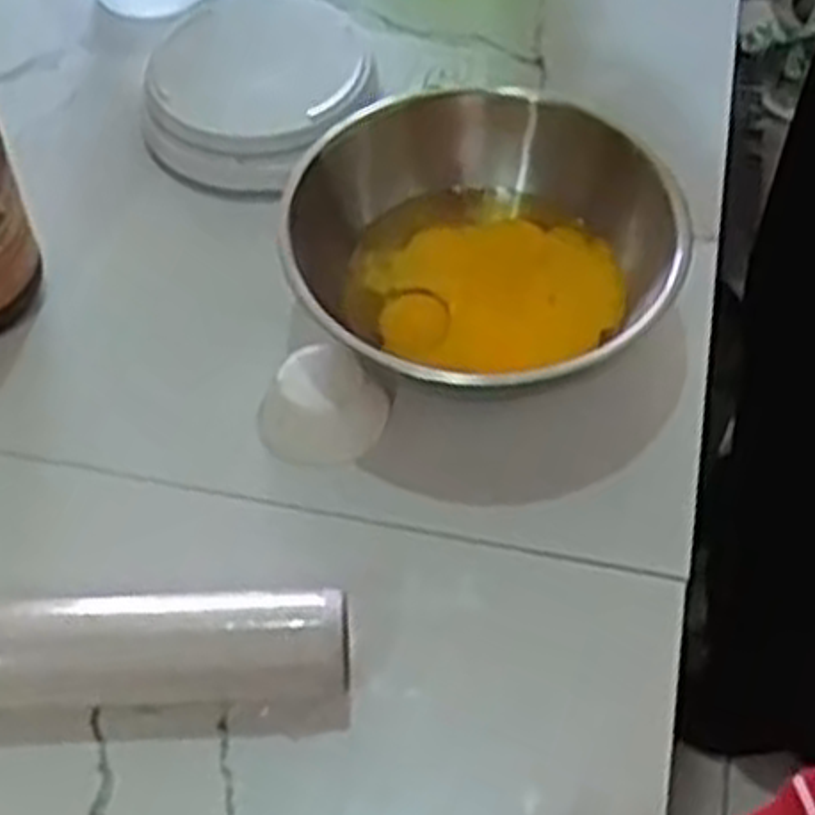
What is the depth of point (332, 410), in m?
0.624
